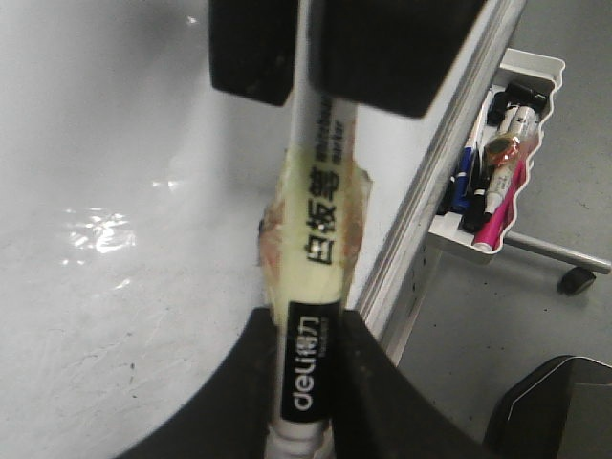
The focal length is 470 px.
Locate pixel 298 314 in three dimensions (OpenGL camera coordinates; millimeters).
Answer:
(-2, -21, -97)

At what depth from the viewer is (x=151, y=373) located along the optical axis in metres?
0.159

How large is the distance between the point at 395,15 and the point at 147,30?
0.120m

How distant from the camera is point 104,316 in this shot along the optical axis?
155 mm

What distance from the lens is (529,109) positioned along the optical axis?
0.431 metres

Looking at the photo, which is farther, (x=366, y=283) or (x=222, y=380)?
(x=366, y=283)

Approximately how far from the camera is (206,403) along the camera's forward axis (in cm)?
7.4

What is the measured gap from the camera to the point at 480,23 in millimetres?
300

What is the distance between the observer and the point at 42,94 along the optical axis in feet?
0.505

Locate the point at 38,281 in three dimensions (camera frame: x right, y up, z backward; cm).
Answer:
(-8.2, -2.2, -14.5)

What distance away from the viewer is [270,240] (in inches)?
4.08

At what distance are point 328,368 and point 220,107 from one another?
119mm

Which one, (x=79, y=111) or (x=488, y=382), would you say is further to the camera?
(x=488, y=382)

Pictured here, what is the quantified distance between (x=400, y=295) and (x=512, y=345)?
87.8 cm

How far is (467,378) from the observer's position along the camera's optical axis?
0.958m

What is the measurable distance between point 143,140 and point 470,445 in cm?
14.6

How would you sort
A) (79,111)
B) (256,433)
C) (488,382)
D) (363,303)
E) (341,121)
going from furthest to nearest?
(488,382)
(363,303)
(79,111)
(341,121)
(256,433)
